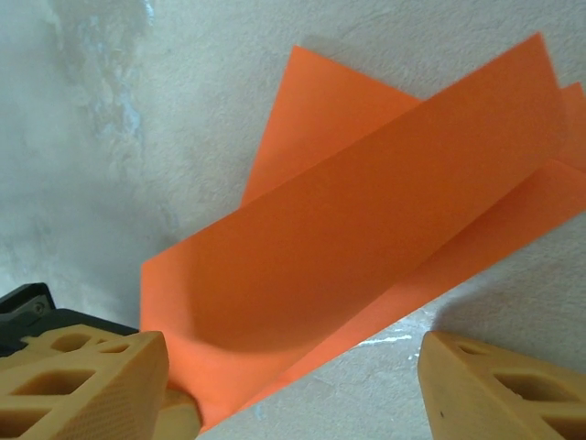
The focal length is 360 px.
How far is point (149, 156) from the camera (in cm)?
14.8
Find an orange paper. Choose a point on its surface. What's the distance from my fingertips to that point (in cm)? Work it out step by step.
Where the fingertips would meet: pixel (293, 348), depth ≈ 9.4 cm
Orange paper: pixel (373, 187), depth ≈ 6.5 cm
Ahead = object depth − fingertip depth = 6.5 − 9.4 = -2.9 cm
Right of the fingertips ≈ 1.4 cm
Down from the fingertips ≈ -3.9 cm
Straight-line distance = √(ahead² + right² + down²) = √((-2.9)² + 1.4² + (-3.9)²) = 5.1 cm
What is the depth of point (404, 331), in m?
0.098
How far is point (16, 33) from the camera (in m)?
0.191
